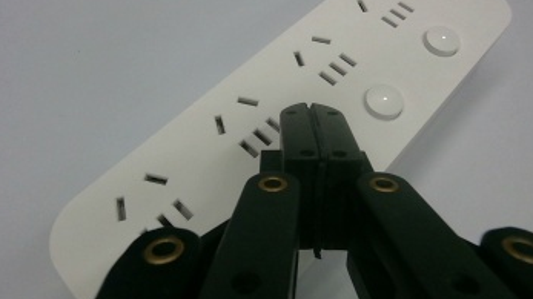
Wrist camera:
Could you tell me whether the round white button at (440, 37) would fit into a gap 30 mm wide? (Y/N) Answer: Y
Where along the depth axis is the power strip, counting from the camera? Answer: Roughly 139 mm.
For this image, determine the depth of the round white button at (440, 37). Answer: The round white button at (440, 37) sits about 141 mm away.
